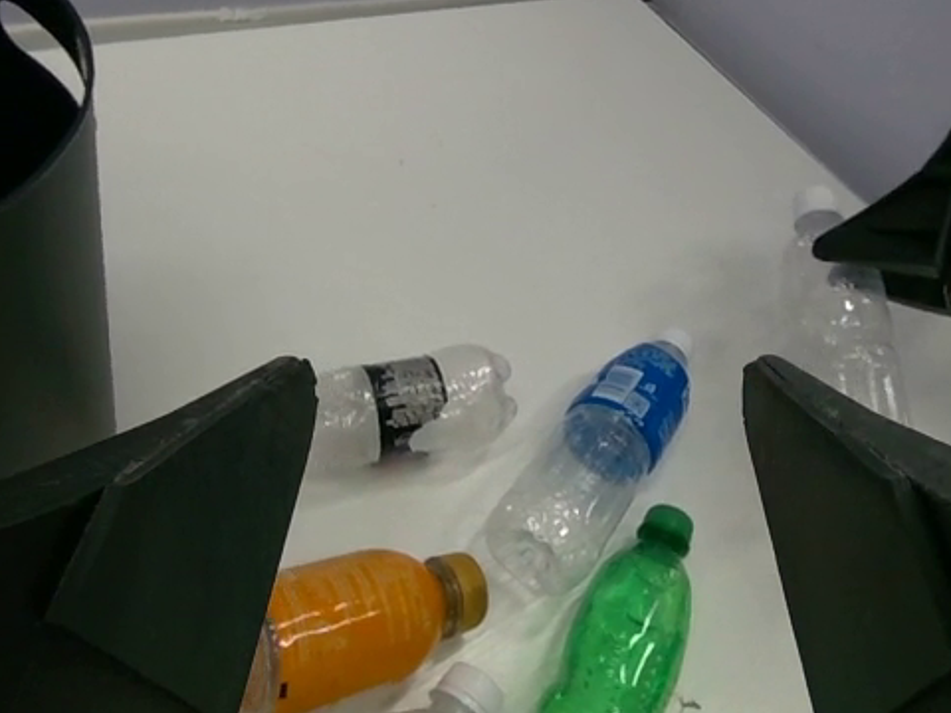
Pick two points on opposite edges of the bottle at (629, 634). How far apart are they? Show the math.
Physical size ≈ 5.9 cm
Opposite edges: (577, 617), (684, 652)
Apparent size = √((684 - 577)² + (652 - 617)²) = 113 px
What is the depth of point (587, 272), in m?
0.61
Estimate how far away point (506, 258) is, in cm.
59.5
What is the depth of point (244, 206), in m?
0.54
